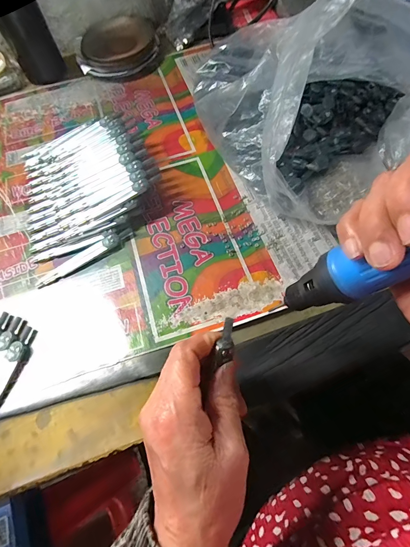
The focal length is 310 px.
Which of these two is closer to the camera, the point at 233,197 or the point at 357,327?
the point at 357,327

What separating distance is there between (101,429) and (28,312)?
0.142 m

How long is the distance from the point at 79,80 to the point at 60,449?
0.513m

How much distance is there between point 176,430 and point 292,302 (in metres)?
0.111

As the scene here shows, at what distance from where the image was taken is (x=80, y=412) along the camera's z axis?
0.868 feet

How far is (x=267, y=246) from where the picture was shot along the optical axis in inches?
12.84

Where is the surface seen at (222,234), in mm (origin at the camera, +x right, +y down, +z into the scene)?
(20, -42, 337)

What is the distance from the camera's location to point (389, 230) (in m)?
0.141

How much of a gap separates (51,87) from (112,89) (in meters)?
0.098

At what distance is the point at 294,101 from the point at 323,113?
114 millimetres

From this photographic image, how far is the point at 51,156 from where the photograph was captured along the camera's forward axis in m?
0.388

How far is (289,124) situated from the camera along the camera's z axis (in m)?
0.305

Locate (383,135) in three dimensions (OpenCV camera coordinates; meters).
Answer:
(0.201, -0.156, 0.345)

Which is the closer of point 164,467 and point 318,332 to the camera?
point 164,467

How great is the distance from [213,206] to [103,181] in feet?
0.416

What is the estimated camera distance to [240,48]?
1.337ft

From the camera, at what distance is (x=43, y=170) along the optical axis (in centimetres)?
38.8

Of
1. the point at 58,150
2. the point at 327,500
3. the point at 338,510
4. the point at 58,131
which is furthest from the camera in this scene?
the point at 58,131

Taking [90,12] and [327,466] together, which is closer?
[327,466]

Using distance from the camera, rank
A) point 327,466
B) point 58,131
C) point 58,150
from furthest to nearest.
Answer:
1. point 58,131
2. point 58,150
3. point 327,466

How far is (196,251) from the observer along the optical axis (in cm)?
32.9

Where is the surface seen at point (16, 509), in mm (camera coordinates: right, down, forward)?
(-193, 241, 313)

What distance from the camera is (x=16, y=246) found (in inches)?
13.78
